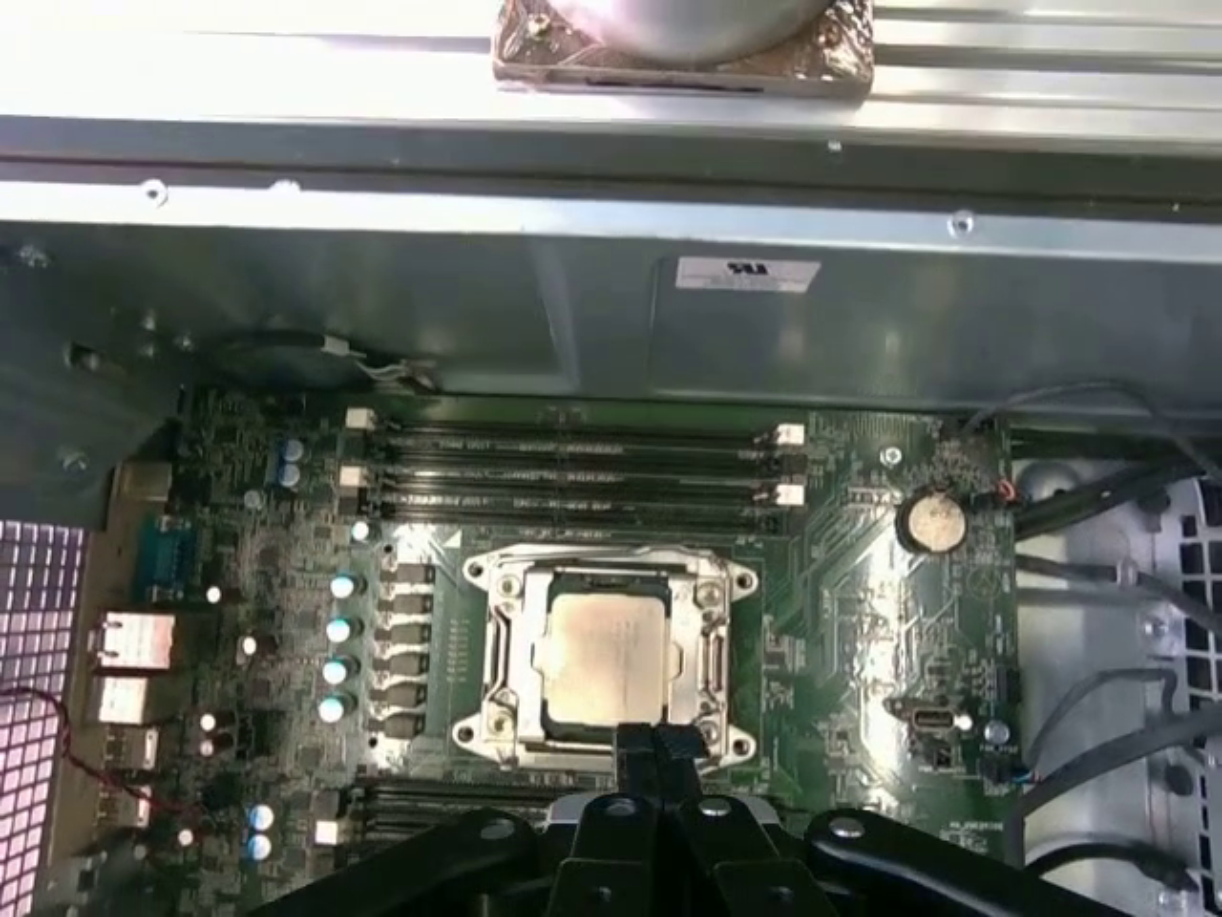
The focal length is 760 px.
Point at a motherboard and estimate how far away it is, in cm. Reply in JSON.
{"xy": [426, 593], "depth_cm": 27.0}
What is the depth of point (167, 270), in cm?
18.0
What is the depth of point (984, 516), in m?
0.273
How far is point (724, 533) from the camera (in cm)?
27.0
